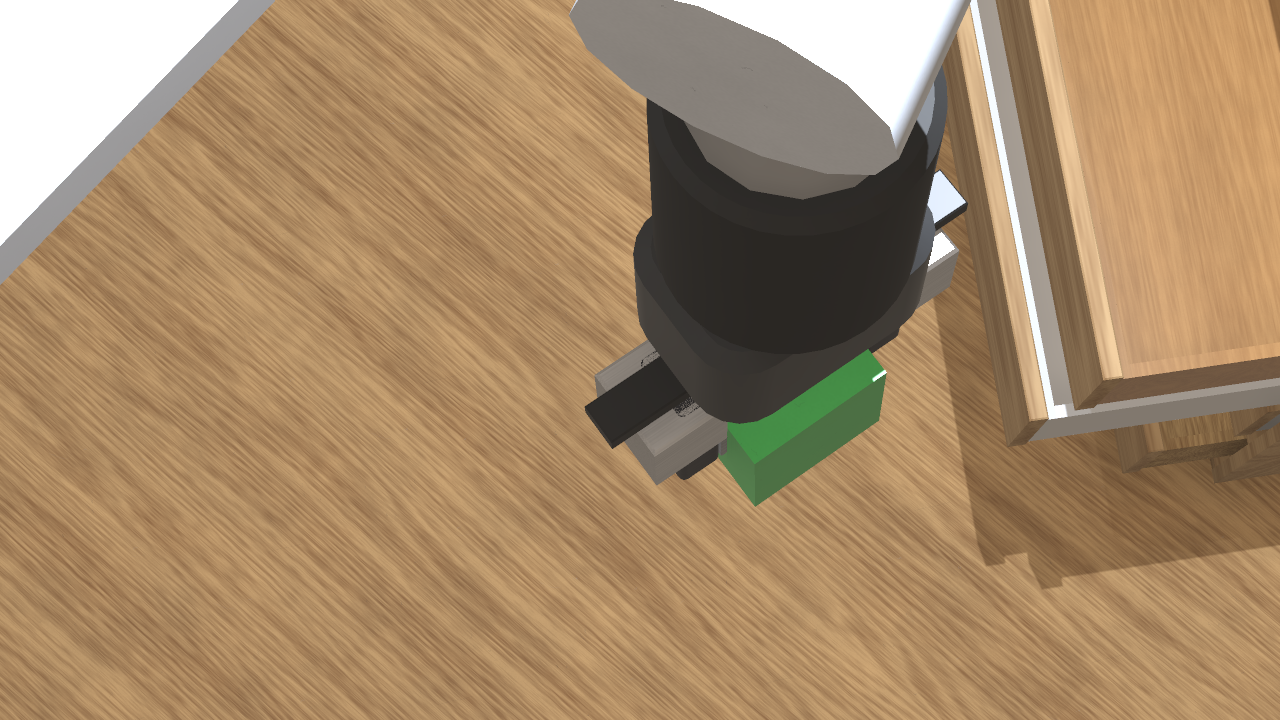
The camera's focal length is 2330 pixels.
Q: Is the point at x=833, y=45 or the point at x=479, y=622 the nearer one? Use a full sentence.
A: Comparing the point at x=833, y=45 with the point at x=479, y=622, the nearer to the camera is the point at x=833, y=45.
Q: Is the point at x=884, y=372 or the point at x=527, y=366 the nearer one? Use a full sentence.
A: Comparing the point at x=884, y=372 with the point at x=527, y=366, the nearer to the camera is the point at x=884, y=372.
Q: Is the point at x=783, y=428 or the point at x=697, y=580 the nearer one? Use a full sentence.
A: Comparing the point at x=783, y=428 with the point at x=697, y=580, the nearer to the camera is the point at x=783, y=428.
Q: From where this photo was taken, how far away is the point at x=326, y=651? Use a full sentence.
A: The range from the camera to the point at x=326, y=651 is 5.6 feet.
